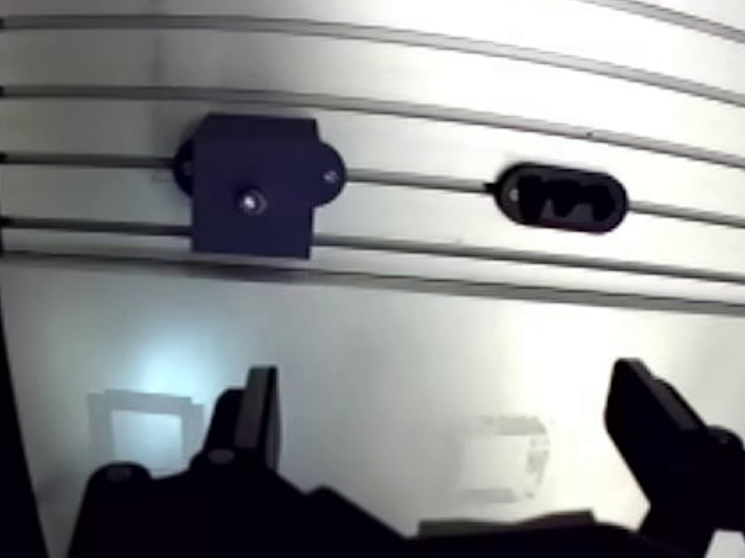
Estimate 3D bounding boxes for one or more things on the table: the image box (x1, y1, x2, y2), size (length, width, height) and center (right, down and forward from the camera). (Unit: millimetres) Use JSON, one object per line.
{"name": "dark blue square block", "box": [175, 114, 346, 258], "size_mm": [112, 80, 71], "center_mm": [-72, -64, 431]}
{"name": "black oval plastic part", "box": [492, 164, 629, 234], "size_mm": [103, 41, 28], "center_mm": [138, -57, 477]}

